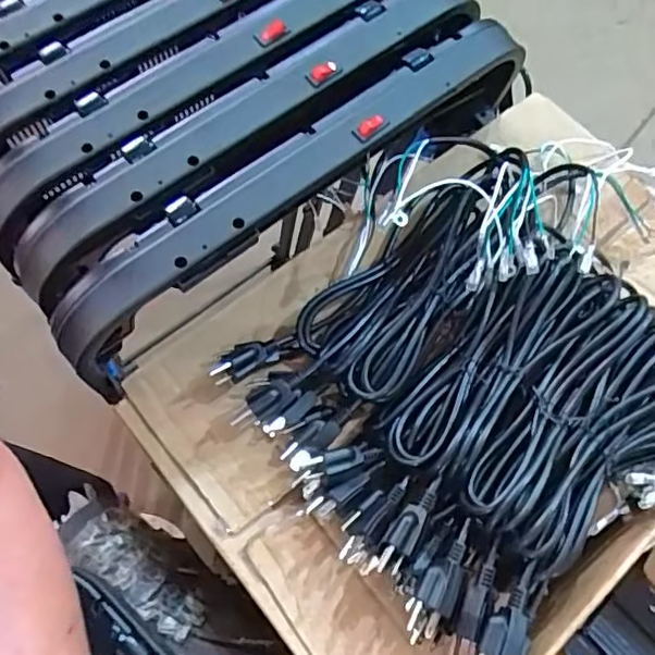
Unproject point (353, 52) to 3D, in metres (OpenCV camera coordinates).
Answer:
(0.022, -0.232, 0.521)

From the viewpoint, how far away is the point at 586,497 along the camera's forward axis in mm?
459

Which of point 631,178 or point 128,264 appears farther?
point 631,178

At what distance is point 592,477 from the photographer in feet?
1.522

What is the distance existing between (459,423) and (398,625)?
162 millimetres

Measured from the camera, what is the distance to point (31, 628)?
13.70 inches

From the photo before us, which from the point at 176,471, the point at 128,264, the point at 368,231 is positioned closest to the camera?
the point at 128,264

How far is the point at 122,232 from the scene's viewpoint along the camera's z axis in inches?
17.55

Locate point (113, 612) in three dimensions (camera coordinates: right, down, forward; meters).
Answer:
(-0.165, 0.220, 0.476)

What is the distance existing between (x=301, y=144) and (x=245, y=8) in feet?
0.528

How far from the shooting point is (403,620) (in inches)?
18.78

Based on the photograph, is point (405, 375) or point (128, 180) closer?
point (128, 180)

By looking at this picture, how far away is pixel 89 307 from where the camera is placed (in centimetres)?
44.9

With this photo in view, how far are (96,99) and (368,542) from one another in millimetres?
405

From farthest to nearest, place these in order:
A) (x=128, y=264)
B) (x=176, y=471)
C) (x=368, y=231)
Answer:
(x=368, y=231), (x=176, y=471), (x=128, y=264)

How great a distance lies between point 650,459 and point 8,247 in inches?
21.49

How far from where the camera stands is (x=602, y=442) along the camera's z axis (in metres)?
0.468

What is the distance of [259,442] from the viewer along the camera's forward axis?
537 mm

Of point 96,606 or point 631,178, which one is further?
point 631,178

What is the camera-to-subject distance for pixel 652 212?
623 mm

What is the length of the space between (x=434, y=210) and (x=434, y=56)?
146mm

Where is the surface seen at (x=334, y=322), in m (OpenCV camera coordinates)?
(0.006, -0.004, 0.563)

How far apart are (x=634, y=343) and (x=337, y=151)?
0.938 ft
